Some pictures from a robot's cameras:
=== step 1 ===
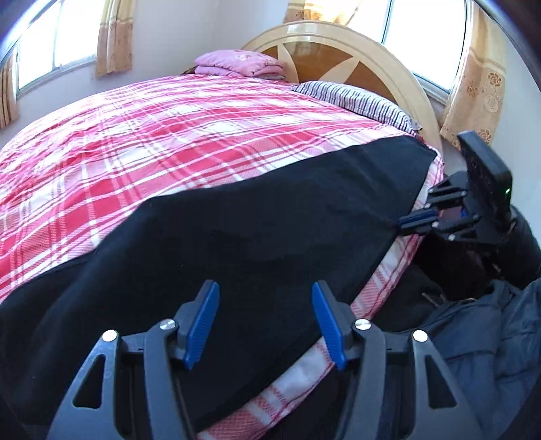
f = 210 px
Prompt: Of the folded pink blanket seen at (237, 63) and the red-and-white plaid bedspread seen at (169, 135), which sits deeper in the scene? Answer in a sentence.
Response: It's the folded pink blanket.

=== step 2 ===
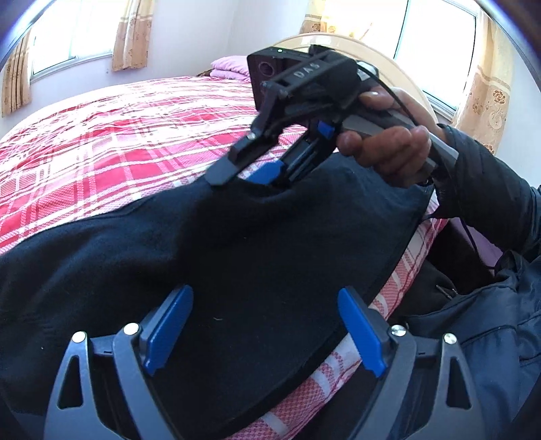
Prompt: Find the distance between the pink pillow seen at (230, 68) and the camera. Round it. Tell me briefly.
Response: Close to 1.09 m.

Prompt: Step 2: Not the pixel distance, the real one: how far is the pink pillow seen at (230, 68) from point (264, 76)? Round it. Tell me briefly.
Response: approx 1.39 m

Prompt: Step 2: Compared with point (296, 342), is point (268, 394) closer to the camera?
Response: Yep

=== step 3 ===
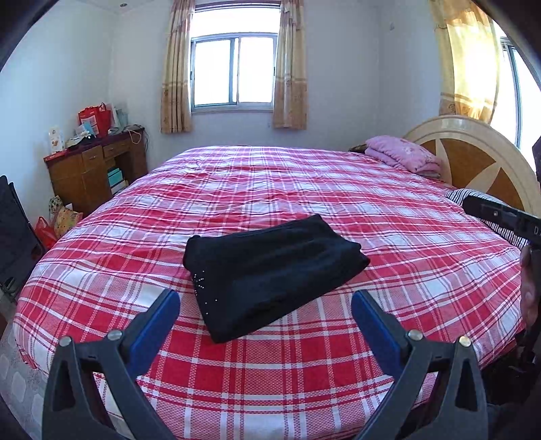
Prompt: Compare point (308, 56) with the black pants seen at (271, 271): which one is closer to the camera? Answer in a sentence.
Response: Pretty sure it's the black pants seen at (271, 271).

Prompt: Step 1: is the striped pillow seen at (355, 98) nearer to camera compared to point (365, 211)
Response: Nope

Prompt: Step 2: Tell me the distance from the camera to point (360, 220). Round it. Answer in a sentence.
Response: I'd estimate 0.19 m.

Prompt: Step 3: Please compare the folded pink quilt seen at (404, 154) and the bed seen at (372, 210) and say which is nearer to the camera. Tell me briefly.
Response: Should be the bed.

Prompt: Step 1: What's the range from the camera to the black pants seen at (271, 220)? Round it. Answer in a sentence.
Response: The black pants seen at (271, 220) sit about 0.18 m away.

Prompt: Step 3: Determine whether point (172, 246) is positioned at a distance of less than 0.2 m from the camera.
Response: Nope

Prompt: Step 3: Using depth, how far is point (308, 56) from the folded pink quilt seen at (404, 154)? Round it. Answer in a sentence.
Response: The distance is about 1.60 m.

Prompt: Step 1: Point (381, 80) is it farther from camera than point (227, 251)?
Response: Yep

